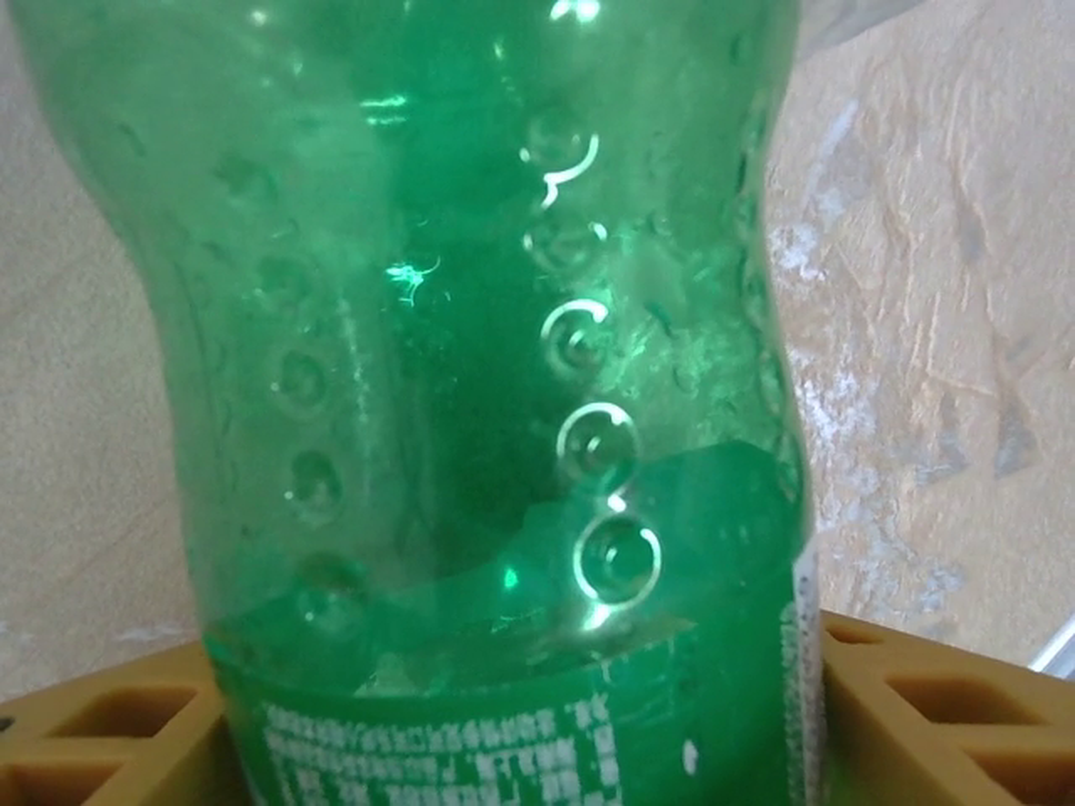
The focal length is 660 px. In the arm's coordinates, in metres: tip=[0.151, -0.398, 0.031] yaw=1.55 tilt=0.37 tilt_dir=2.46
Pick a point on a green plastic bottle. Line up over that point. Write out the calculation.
Green plastic bottle: at (613, 502)
Going straight down, the gripper lands at: (515, 592)
Gap right in the image ≈ 0.000 m
Gap up in the image ≈ 0.030 m
Image right, in the arm's axes = (cos(yaw), sin(yaw)) = (cos(1.55), sin(1.55)) = (0.021, 1.000)
Image up, in the arm's axes = (-sin(yaw), cos(yaw)) = (-1.000, 0.021)
Move = gap right * image right + gap up * image up = 0.000 * (0.021, 1.000) + 0.030 * (-1.000, 0.021) = (-0.030, 0.001) m
Goal = tip + move = (0.151, -0.398) + (-0.030, 0.001) = (0.121, -0.397) m
Distance to move = sqrt((-0.030)^2 + 0.001^2) = 0.030 m
Lined up before the move (within 0.02 m)? 0.030 >= 0.02, so no
